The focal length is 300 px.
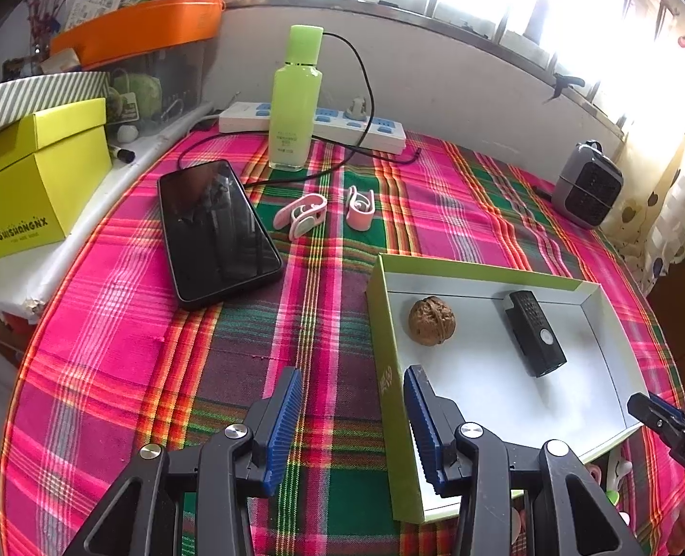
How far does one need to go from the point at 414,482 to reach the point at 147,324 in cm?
17.2

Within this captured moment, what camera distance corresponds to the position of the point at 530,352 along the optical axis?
172mm

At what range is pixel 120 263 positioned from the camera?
0.594 feet

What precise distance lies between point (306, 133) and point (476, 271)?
0.675 feet

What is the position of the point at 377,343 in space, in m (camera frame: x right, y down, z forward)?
(0.020, 0.037, 0.164)

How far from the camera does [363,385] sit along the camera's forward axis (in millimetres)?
155

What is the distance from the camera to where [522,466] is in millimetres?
58

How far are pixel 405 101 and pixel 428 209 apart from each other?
1.087 feet

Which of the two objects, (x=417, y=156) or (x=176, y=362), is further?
(x=417, y=156)

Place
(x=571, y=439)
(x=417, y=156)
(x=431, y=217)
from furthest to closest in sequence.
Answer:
(x=417, y=156)
(x=431, y=217)
(x=571, y=439)

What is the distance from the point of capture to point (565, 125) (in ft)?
1.491

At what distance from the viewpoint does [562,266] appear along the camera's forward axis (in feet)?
0.918

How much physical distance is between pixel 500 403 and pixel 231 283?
18.7 centimetres

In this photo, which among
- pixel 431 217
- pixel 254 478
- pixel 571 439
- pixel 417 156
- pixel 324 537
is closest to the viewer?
pixel 254 478

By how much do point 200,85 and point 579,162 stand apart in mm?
658

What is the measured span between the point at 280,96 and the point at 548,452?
30.2 centimetres

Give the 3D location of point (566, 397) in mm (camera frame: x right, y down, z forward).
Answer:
(171, 88, 164)

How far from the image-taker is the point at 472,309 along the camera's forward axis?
20.2 cm

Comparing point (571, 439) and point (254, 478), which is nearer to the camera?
point (254, 478)

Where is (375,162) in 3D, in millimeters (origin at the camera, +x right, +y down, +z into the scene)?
(39, -140, 338)

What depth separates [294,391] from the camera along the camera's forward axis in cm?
10.3

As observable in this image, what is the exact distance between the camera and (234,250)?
0.634ft

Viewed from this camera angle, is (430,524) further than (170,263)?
No
